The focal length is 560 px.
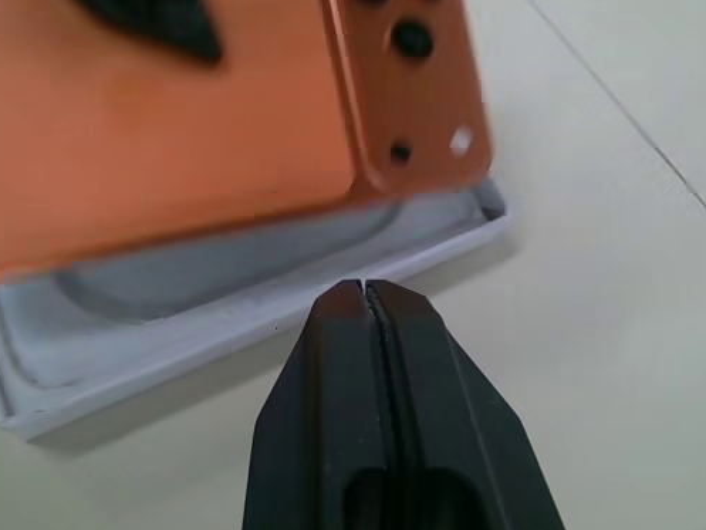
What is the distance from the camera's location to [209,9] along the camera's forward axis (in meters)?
0.146

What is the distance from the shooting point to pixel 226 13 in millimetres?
149

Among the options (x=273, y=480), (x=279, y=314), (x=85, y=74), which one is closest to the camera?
(x=273, y=480)

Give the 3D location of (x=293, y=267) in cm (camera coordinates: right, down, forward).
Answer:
(-2.1, 0.1, 19.9)

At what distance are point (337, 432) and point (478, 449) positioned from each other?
0.015 metres

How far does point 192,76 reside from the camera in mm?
147

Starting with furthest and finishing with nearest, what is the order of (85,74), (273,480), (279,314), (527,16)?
(527,16) > (279,314) > (85,74) > (273,480)

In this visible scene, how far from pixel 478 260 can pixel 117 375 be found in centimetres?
13.5

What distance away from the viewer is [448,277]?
21.1 cm

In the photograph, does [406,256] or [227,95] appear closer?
[227,95]

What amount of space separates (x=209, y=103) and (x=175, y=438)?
0.326 ft

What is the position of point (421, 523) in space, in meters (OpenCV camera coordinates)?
(0.008, 0.029, 0.063)

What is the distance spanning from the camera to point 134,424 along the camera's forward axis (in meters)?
0.166

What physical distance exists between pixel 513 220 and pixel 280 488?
18.9 centimetres

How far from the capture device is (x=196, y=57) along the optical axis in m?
0.146

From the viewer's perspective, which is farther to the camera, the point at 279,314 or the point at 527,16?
the point at 527,16

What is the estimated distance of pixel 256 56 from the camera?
0.153 meters

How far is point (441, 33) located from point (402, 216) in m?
0.068

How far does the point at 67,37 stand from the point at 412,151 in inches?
3.92

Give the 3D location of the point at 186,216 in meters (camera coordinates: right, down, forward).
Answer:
(-0.044, -0.013, 0.146)

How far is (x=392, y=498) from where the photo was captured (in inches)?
2.44

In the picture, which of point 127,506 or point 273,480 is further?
point 127,506

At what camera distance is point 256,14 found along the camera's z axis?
0.152 m
